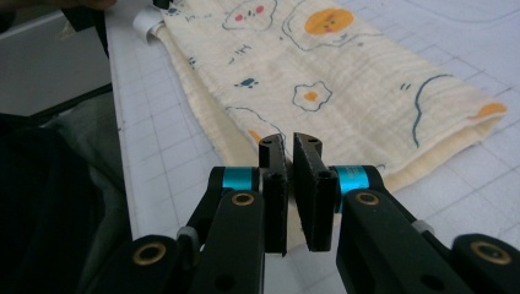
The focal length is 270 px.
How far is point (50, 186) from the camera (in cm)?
24.0
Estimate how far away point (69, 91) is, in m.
1.430
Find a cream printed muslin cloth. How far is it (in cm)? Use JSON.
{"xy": [290, 69], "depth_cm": 21.1}
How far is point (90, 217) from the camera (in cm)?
26.0
